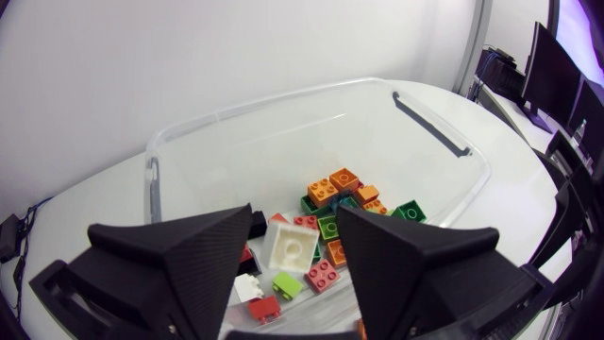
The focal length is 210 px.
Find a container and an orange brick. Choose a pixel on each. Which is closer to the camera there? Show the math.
Container: at (243, 155), depth ≈ 22.5 cm
Orange brick: at (322, 189), depth ≈ 28.8 cm
Depths: 22.5 < 28.8
Closer to the camera: container
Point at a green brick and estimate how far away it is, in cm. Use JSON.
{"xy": [288, 286], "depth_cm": 20.3}
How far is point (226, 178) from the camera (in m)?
0.23
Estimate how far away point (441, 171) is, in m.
0.20
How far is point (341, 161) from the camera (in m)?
0.30
